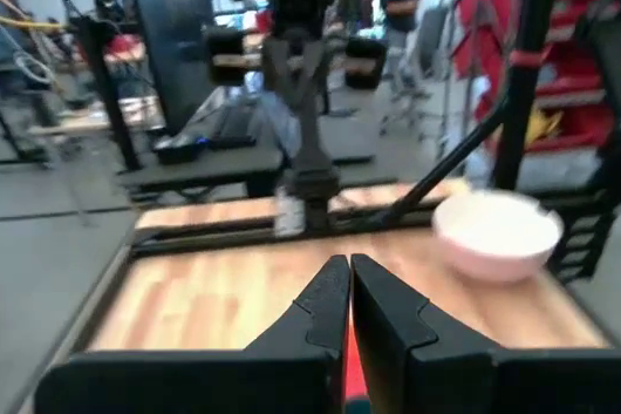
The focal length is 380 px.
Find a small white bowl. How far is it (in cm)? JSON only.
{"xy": [498, 233], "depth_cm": 63.8}
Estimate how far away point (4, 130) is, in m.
3.443
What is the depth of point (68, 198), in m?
3.084
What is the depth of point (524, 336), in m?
0.515
